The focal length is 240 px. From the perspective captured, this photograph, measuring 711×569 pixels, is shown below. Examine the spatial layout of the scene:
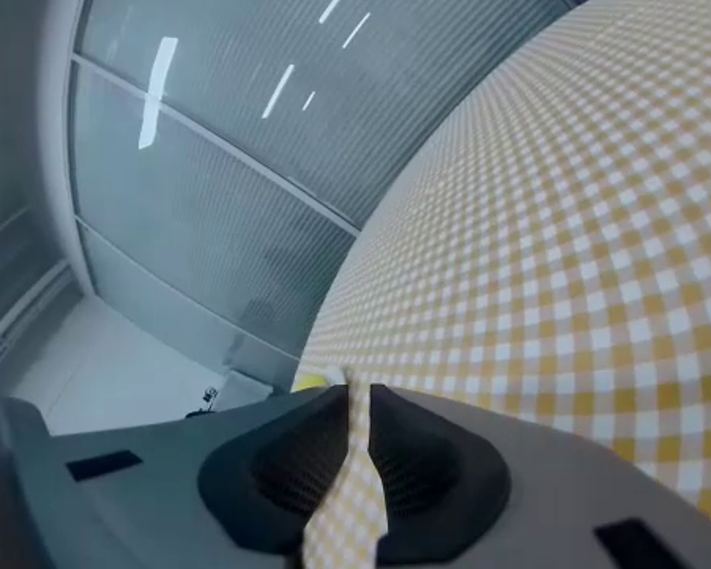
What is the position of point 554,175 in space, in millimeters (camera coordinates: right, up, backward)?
(159, 85, -145)

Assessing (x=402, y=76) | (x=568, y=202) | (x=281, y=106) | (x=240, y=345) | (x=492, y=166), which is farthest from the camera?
(x=240, y=345)

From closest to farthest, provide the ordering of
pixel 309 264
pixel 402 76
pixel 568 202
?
1. pixel 568 202
2. pixel 402 76
3. pixel 309 264

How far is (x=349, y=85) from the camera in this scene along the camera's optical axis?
57.7 cm

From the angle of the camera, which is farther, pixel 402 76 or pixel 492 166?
pixel 402 76

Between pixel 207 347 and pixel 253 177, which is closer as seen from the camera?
pixel 253 177

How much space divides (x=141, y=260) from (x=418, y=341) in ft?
5.788

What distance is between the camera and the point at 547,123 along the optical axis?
169 millimetres

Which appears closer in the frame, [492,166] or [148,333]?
[492,166]

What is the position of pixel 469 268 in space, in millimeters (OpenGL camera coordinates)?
(98, 13, -194)

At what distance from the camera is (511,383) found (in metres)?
0.115

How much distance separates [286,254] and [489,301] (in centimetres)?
97.8

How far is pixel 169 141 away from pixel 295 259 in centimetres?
74.4

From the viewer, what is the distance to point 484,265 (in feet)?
0.587

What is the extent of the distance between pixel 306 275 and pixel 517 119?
99.3 cm

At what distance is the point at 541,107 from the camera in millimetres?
185

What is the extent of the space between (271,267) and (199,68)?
0.864 meters

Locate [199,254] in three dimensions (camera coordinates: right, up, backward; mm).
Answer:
(-816, 148, -1115)

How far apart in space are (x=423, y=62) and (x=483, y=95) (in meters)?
0.300

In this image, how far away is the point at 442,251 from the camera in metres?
0.246

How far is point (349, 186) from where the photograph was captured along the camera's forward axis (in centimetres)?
79.8

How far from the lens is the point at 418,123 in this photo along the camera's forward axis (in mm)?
625

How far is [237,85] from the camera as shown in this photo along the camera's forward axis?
59.2 cm
